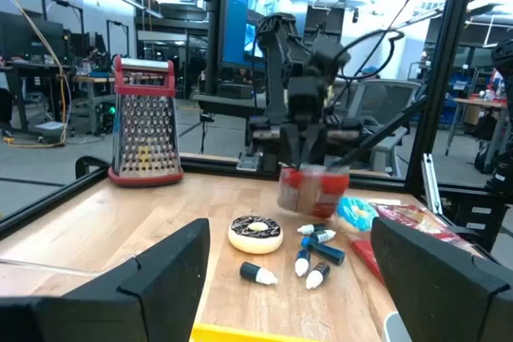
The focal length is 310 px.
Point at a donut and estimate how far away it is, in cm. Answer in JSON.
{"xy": [255, 232], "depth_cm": 45.0}
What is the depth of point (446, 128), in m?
5.335
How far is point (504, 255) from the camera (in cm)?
226.9
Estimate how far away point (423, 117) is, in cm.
71.1
